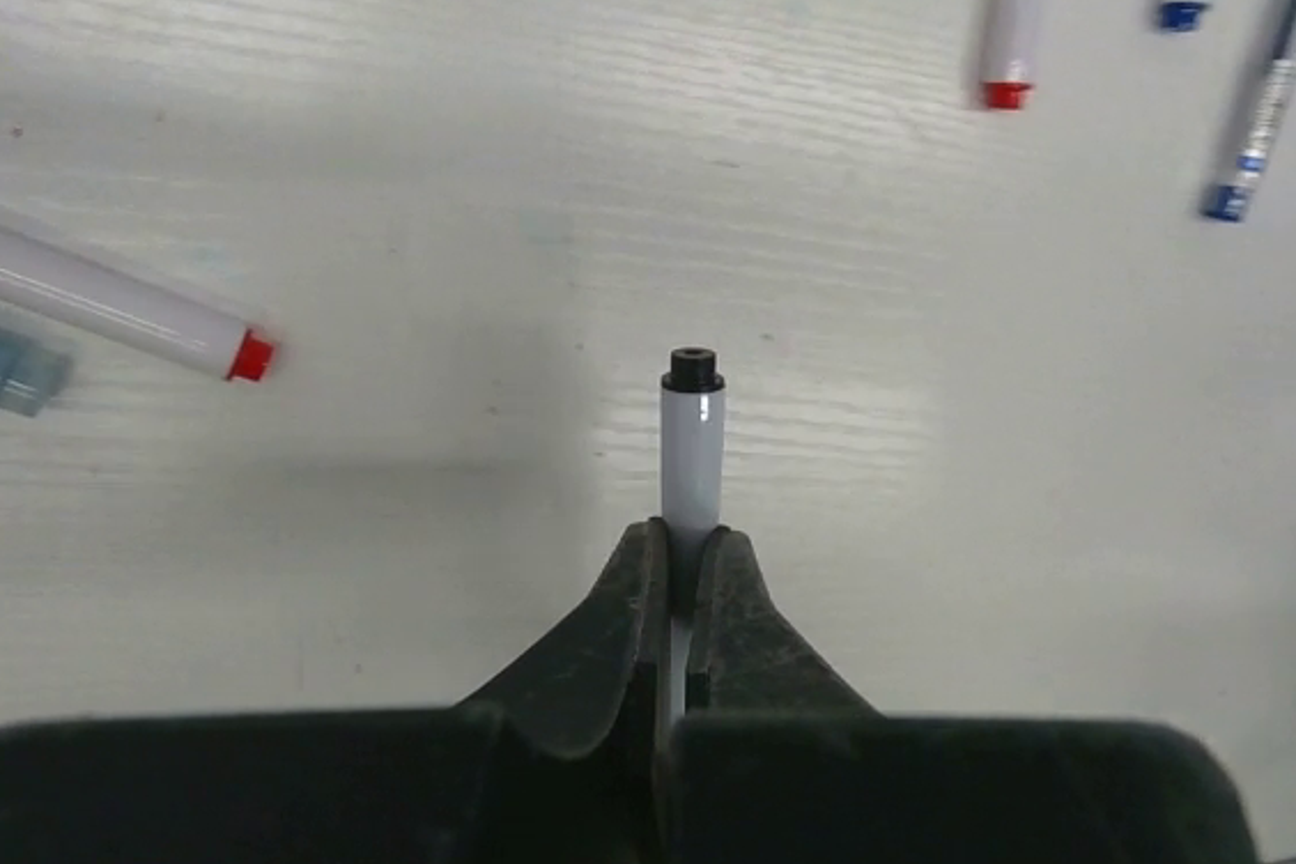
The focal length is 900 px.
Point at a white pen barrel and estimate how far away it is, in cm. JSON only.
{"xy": [35, 274], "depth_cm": 13.6}
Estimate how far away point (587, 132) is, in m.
0.163
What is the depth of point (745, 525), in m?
0.203
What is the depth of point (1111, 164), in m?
0.206
